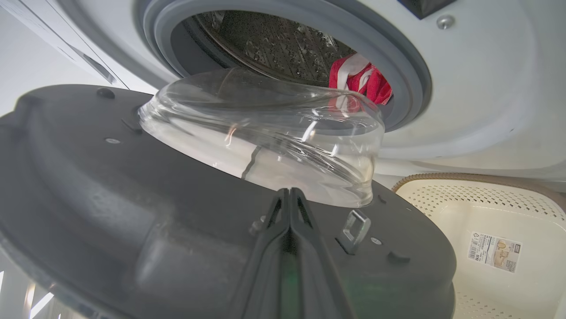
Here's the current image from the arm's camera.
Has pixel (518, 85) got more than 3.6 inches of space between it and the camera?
Yes.

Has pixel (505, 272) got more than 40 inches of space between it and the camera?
No.

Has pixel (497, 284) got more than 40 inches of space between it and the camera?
No.

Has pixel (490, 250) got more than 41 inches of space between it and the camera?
No.

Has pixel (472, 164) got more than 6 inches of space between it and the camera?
Yes.

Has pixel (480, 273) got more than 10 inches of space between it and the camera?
Yes.

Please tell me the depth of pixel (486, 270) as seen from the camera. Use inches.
It's about 17.1 inches away.

